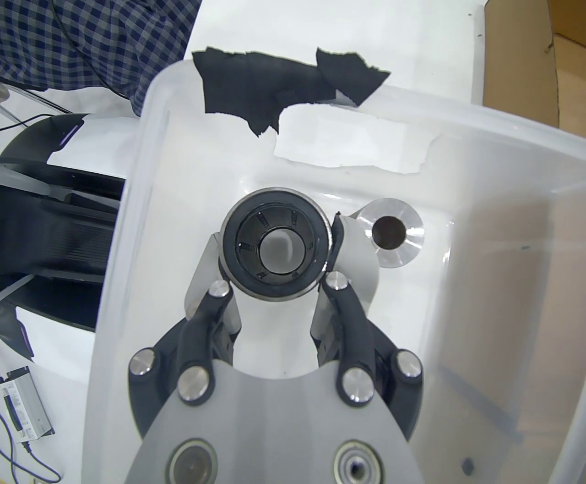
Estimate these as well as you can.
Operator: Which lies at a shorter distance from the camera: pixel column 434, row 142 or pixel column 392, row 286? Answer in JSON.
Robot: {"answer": "pixel column 434, row 142"}
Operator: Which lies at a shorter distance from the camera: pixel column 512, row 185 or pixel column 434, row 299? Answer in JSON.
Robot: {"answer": "pixel column 512, row 185"}
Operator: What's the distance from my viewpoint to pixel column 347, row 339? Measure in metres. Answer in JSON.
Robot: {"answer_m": 0.069}
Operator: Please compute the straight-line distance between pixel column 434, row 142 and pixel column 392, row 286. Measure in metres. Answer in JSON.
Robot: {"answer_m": 0.111}
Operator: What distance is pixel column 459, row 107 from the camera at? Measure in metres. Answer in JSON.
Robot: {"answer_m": 0.072}
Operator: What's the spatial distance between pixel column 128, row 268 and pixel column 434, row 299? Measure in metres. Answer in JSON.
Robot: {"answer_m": 0.193}
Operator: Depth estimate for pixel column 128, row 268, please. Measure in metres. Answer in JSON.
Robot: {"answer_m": 0.081}
